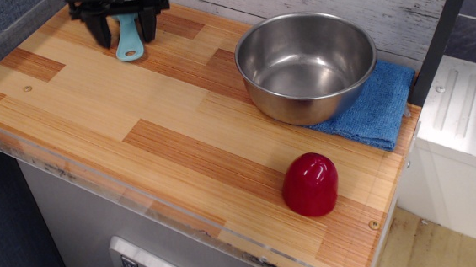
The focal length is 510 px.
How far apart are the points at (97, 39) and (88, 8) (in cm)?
3.8
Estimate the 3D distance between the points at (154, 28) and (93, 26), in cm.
6.1
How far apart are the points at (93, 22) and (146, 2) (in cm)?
5.8
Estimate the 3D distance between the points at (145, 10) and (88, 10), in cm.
5.7
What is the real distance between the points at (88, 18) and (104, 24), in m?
0.04
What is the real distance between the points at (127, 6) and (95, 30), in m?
0.04
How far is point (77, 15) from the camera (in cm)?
52.0
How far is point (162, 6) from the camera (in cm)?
51.8
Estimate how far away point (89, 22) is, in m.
0.52
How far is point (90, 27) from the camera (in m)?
0.52
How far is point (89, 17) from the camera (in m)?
0.51
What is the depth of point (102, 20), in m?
0.54
